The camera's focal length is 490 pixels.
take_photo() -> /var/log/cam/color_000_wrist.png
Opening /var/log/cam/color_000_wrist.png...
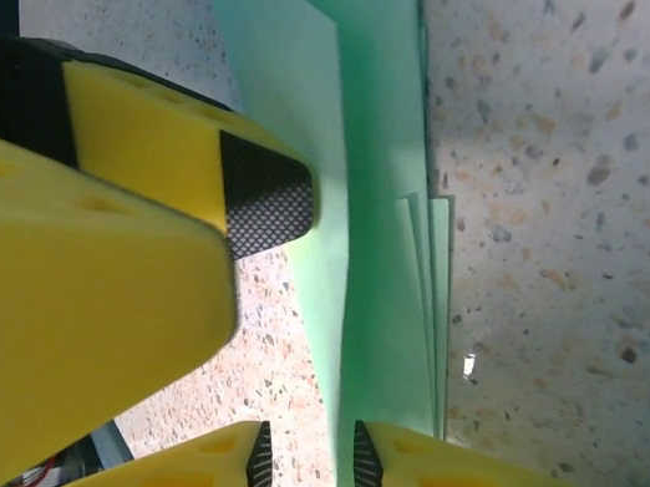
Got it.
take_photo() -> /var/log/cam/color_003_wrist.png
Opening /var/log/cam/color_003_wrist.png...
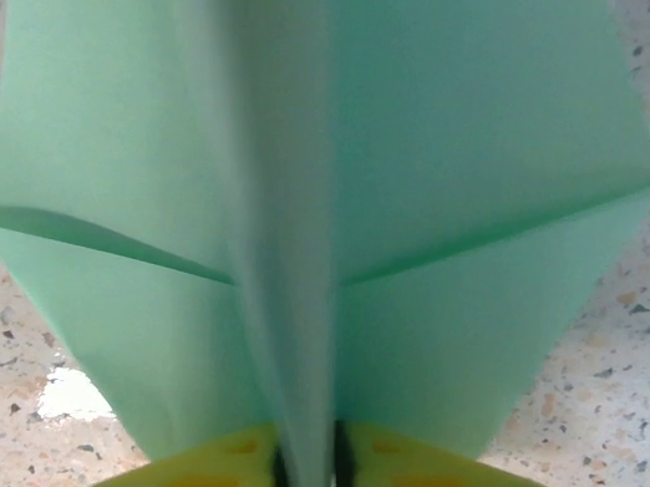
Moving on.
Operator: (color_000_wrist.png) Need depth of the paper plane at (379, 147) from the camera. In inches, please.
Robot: Close to 4.3 in.
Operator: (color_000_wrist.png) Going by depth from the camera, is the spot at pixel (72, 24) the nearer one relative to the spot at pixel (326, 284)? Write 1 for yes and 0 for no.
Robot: 0
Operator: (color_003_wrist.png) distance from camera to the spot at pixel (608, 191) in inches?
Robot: Close to 3.1 in.
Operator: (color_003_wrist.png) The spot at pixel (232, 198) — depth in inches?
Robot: The spot at pixel (232, 198) sits about 3.1 in away.
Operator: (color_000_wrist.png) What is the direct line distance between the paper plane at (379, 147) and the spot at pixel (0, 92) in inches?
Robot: The distance is about 3.5 in.
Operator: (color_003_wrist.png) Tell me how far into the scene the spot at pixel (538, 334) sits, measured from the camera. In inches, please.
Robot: The spot at pixel (538, 334) sits about 3.4 in away.
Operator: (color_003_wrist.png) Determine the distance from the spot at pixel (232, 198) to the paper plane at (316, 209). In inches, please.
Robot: About 0.5 in apart.
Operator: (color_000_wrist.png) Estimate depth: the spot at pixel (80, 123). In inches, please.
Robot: Approximately 4.3 in.
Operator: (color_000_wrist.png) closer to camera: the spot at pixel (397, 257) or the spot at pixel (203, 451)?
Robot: The spot at pixel (203, 451) is closer.
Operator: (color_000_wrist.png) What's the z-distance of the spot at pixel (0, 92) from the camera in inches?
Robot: The spot at pixel (0, 92) sits about 4.3 in away.
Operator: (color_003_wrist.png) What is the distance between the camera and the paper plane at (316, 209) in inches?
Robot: 3.1 in, roughly.
